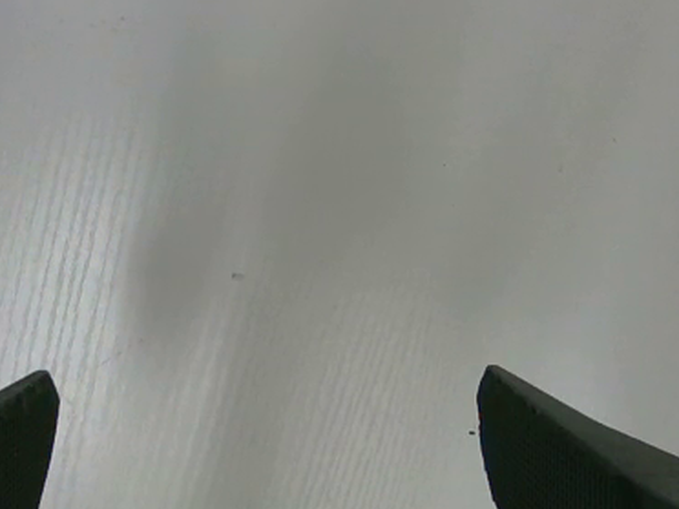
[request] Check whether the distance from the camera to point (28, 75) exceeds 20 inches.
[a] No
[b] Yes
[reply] [a] No
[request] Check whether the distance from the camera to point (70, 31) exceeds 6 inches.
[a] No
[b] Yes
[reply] [b] Yes
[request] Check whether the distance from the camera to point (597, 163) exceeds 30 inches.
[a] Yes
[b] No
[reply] [b] No
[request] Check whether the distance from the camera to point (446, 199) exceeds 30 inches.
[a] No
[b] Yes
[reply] [a] No
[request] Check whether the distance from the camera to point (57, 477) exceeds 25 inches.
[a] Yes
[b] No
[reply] [b] No
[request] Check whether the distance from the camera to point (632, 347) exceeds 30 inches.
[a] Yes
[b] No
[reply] [b] No
